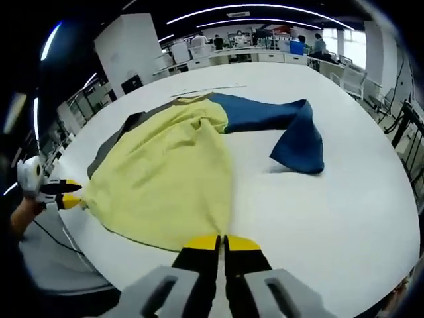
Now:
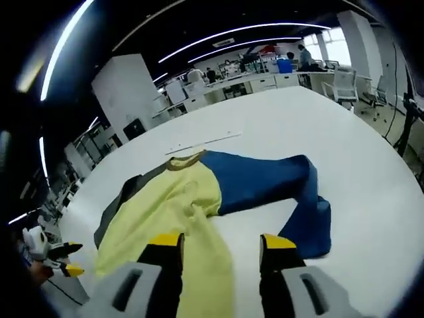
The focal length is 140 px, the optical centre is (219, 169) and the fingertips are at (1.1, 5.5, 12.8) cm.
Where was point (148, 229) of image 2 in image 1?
[150, 146]
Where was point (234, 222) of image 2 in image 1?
[238, 139]
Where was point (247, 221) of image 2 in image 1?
[249, 140]
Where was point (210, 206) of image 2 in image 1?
[217, 124]
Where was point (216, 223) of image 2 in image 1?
[222, 137]
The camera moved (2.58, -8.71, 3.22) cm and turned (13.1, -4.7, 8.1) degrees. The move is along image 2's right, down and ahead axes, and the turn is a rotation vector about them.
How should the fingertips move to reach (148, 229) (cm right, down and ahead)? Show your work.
Same point in image 1: (150, 146)
Lens distortion: too large to triangulate
Depth by eye ≈ 23.8 cm
Right of the camera ≈ -14.5 cm
Down from the camera ≈ 12.1 cm
From the fingertips = (right, down, depth) - fingertips = (-14.5, 12.1, 23.8) - (1.1, 5.5, 12.8) = (-15.6, 6.6, 11.0) cm
Between the fingers? no
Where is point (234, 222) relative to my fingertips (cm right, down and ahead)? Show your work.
Same point in image 1: (238, 139)
Lens distortion: too large to triangulate
Depth by eye ≈ 19.9 cm
Right of the camera ≈ 2.3 cm
Down from the camera ≈ 8.0 cm
From the fingertips = (right, down, depth) - fingertips = (2.3, 8.0, 19.9) - (1.1, 5.5, 12.8) = (1.2, 2.5, 7.1) cm
Between the fingers? no
